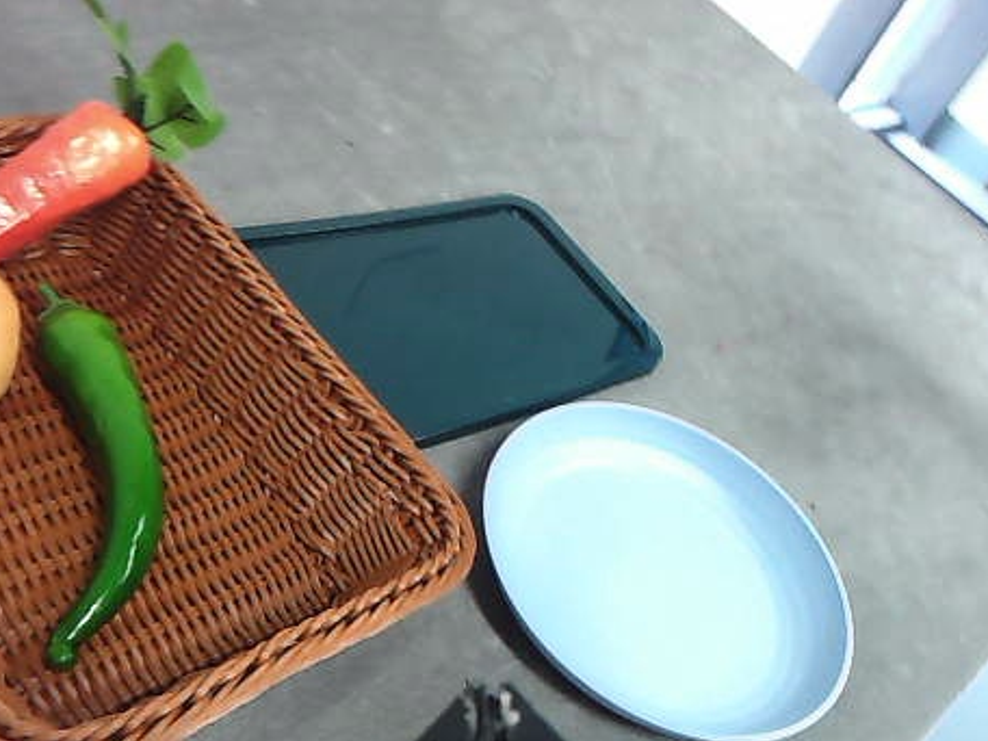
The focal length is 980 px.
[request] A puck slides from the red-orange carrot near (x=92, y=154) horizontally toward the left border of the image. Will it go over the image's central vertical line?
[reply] no
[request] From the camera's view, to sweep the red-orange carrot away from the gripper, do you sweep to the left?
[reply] yes
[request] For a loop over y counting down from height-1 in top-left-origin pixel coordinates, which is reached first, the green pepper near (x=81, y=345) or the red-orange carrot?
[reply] the green pepper
